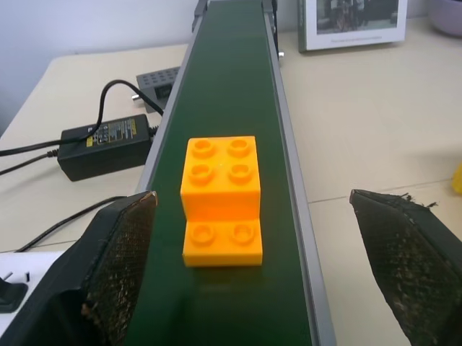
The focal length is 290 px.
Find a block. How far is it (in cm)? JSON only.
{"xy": [220, 182], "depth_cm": 11.7}
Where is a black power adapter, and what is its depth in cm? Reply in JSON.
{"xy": [119, 145], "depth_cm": 28.4}
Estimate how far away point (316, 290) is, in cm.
11.6
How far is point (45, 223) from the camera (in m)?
0.255
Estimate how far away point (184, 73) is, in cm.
28.1
